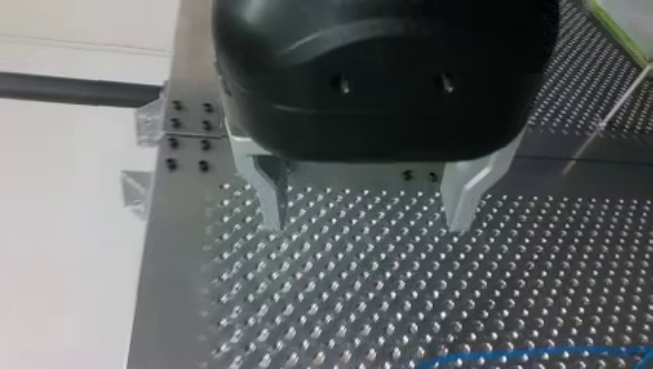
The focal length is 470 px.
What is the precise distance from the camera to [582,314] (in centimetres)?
42.8

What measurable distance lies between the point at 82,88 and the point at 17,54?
89mm

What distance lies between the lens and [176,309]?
13.81 inches

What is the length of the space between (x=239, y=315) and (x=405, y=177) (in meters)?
0.24

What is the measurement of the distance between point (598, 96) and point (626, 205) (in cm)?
25.1

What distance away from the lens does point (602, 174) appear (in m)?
0.59

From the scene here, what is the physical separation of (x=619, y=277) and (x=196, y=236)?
41.3 centimetres

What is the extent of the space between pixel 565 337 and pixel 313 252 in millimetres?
231

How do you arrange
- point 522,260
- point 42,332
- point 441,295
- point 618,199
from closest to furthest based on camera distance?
point 42,332 → point 441,295 → point 522,260 → point 618,199

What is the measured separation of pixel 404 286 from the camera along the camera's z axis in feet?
1.35

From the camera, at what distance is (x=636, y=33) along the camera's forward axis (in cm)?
96.8

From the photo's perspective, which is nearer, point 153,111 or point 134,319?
point 134,319

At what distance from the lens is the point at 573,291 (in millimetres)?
447

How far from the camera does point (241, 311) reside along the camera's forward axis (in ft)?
1.18

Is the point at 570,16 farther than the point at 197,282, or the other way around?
the point at 570,16

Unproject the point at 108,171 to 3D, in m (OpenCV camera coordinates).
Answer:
(-0.218, -0.027, 0.459)

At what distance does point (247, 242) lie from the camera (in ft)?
1.33

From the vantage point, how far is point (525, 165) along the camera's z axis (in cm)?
56.6

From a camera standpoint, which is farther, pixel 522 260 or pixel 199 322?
pixel 522 260

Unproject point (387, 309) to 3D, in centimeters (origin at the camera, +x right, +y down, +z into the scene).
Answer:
(4.7, 9.3, 39.3)

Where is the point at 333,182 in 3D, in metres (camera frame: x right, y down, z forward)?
(0.002, -0.017, 0.478)

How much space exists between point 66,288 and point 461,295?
0.32m

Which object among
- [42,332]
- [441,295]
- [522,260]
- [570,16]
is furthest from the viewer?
[570,16]
